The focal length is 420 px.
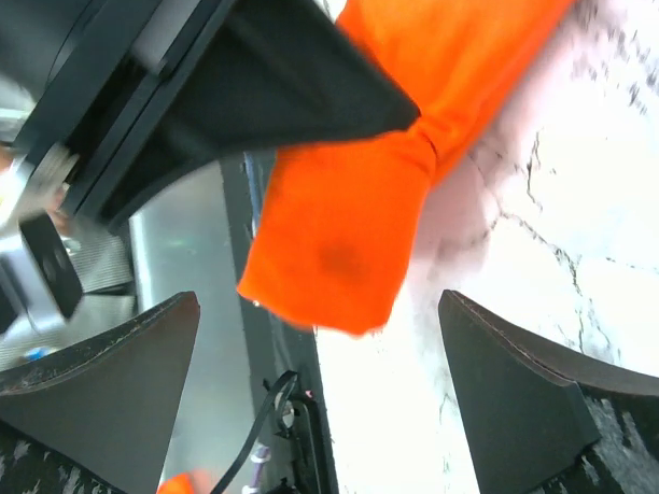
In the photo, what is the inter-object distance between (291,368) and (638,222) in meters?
0.276

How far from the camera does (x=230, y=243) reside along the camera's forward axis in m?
0.435

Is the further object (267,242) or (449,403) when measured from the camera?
(449,403)

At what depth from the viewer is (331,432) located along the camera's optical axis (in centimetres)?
31.4

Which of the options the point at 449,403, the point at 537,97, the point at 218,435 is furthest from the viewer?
the point at 218,435

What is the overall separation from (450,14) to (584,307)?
120 millimetres

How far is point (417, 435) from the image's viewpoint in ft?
0.790

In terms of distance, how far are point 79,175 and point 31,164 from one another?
1.2cm

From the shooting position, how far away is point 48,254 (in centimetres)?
15.4

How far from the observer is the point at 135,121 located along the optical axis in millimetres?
120

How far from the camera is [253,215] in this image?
1.272 ft

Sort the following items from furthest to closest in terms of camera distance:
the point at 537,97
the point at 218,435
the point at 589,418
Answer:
1. the point at 218,435
2. the point at 537,97
3. the point at 589,418

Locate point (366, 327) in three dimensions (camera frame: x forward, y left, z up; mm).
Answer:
(167, -15, -32)

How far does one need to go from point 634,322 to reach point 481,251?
0.220 ft

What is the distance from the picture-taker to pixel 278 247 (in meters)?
0.178

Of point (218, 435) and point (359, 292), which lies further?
point (218, 435)

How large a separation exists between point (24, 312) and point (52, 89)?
0.252ft

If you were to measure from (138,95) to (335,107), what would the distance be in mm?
66

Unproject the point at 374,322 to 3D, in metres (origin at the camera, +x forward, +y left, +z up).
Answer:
(0.167, -0.018, -0.030)

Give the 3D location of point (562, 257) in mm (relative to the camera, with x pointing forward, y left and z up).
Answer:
(168, -94, -4)

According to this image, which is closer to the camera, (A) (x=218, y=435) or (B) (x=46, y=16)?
(B) (x=46, y=16)

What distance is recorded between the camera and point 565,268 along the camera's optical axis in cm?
16.7

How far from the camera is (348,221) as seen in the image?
16.7cm
